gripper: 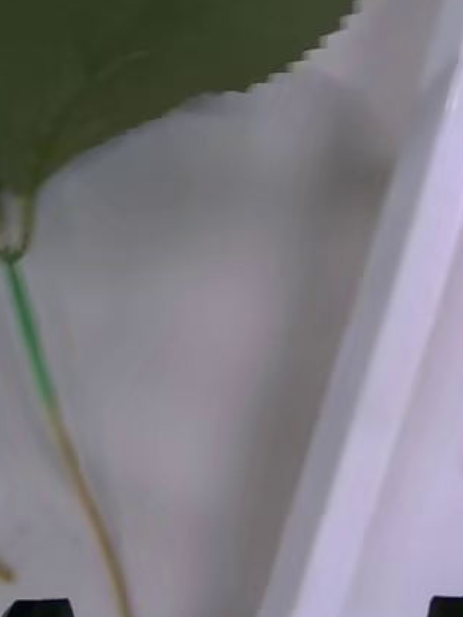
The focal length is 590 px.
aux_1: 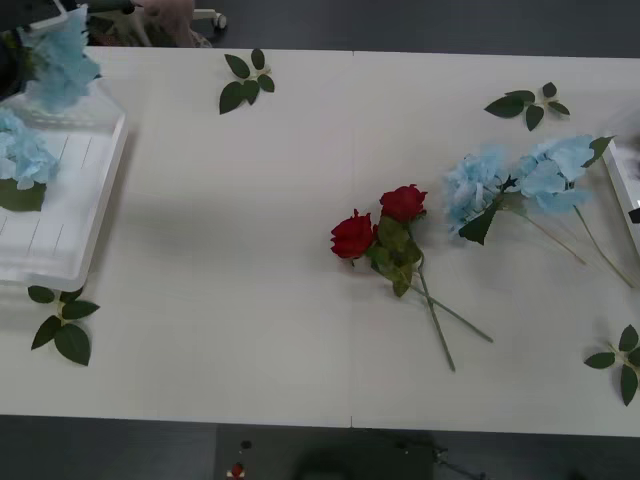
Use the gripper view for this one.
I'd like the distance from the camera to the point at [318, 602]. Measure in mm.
About 183 mm
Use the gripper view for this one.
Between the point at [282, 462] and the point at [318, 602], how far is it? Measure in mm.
About 47 mm
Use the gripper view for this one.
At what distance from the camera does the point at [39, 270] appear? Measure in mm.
About 185 mm
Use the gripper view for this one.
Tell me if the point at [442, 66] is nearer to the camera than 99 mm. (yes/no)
No
